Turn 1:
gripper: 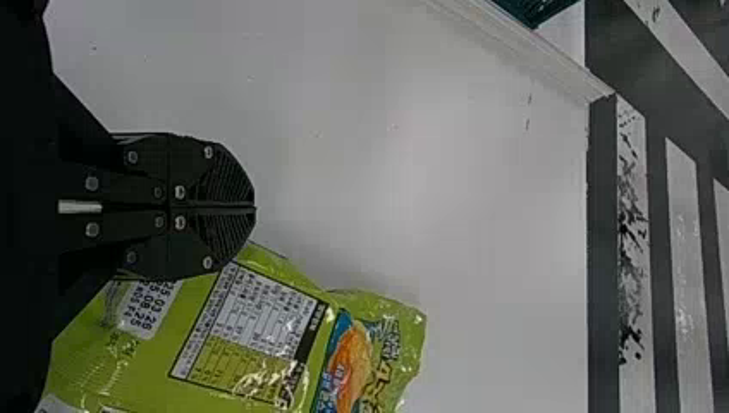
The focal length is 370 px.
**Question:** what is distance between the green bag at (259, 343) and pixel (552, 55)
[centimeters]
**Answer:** 47.1 cm

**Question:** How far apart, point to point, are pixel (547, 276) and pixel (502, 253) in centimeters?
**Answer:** 8.6 cm

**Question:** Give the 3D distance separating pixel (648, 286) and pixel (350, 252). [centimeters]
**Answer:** 261.9 cm

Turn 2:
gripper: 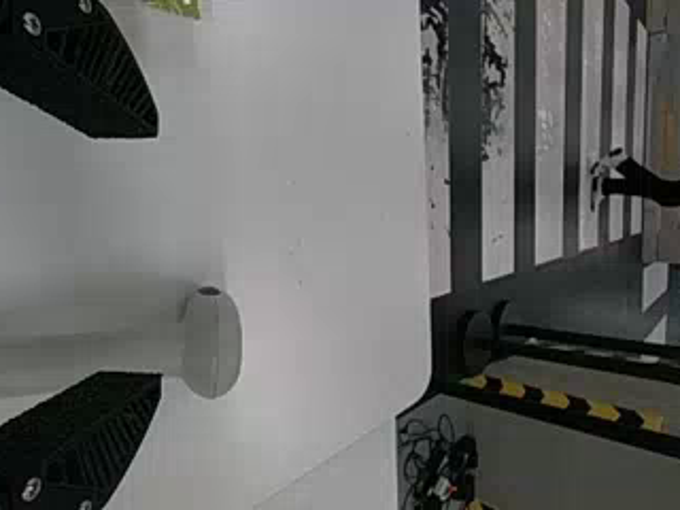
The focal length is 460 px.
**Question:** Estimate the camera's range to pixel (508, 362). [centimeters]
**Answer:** 242.5 cm

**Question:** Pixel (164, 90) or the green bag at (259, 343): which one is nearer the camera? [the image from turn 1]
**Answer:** the green bag at (259, 343)

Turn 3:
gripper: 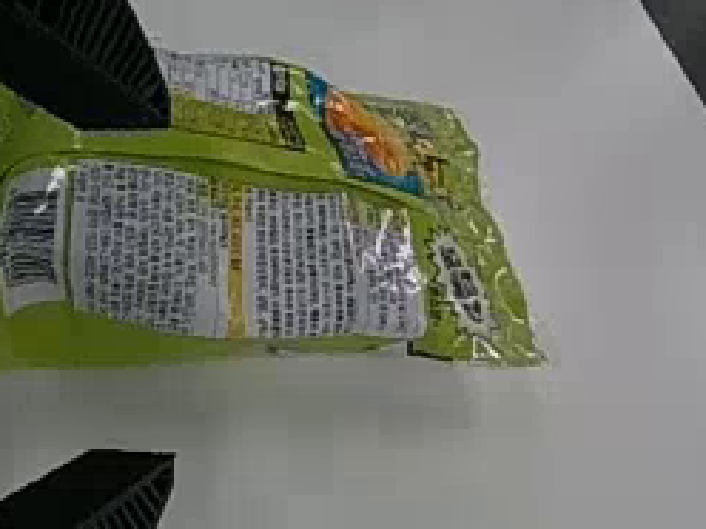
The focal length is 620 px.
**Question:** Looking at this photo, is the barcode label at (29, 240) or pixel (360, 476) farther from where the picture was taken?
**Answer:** pixel (360, 476)

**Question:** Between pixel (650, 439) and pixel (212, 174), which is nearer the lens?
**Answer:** pixel (212, 174)

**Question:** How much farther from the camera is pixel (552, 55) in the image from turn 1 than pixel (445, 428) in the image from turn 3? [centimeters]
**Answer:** 19.6 cm

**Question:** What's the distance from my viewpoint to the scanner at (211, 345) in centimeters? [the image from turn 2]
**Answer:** 27.4 cm

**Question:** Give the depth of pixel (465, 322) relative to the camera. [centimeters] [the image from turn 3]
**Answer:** 25.9 cm

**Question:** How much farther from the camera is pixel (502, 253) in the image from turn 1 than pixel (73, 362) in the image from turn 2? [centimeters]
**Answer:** 13.5 cm

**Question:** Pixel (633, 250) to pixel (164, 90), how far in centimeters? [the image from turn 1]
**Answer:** 261.2 cm

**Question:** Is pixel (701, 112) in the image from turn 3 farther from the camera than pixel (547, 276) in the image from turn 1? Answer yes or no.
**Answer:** yes

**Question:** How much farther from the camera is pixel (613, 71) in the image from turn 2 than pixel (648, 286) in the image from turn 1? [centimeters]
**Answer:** 187.4 cm

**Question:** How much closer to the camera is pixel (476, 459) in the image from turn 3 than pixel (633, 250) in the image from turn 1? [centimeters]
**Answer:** 193.2 cm

